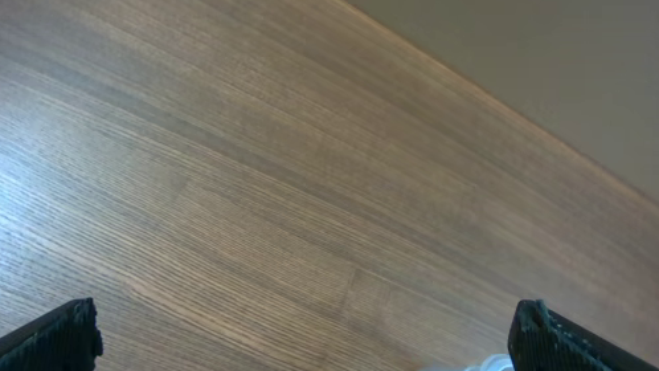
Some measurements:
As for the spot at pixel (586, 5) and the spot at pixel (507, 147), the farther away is the spot at pixel (507, 147).
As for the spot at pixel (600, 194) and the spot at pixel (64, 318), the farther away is the spot at pixel (600, 194).
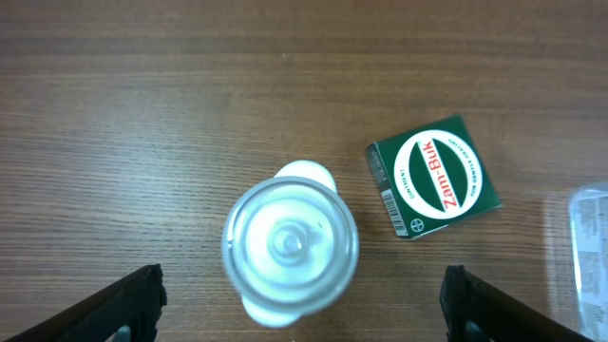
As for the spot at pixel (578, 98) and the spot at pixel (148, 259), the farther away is the spot at pixel (578, 98).
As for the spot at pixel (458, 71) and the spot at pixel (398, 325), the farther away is the spot at pixel (458, 71).
